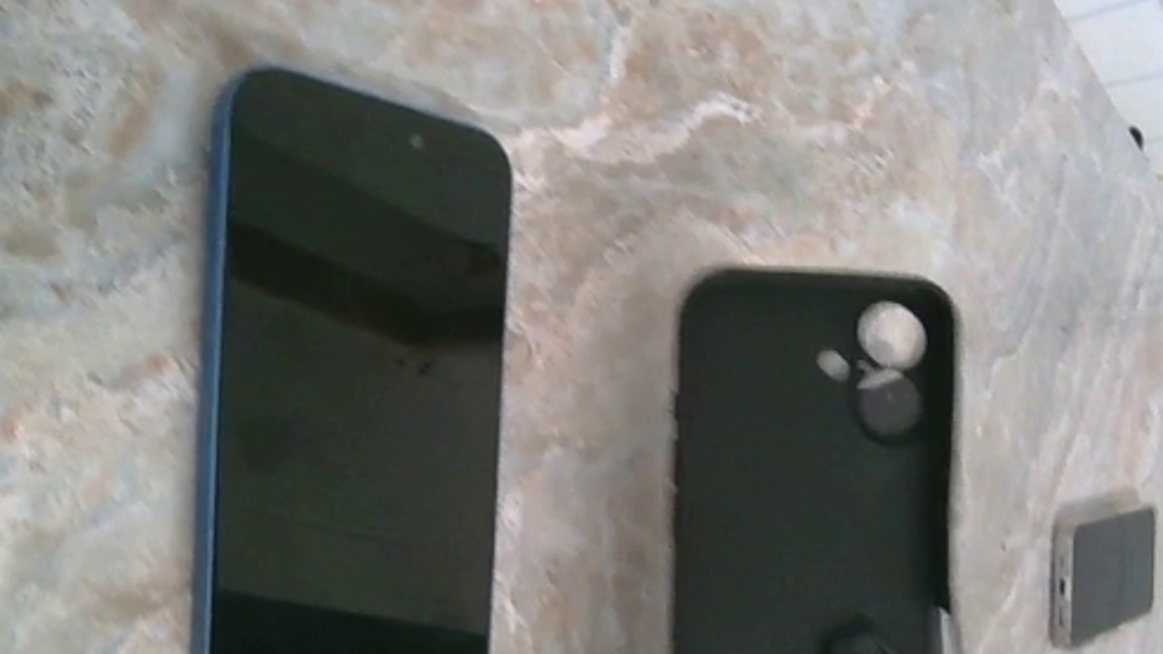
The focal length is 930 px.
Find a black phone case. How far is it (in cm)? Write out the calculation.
Location: (806, 518)
Opposite edges: (675, 557), (948, 563)
Apparent span = √((948 - 675)² + (563 - 557)²) = 273 px
True span ≈ 7.4 cm
Depth = focal length × true span / apparent span = 930 × 7.4 / 273 = 25.2 cm
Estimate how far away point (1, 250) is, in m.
0.16
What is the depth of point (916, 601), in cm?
24.3
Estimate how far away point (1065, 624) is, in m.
0.51
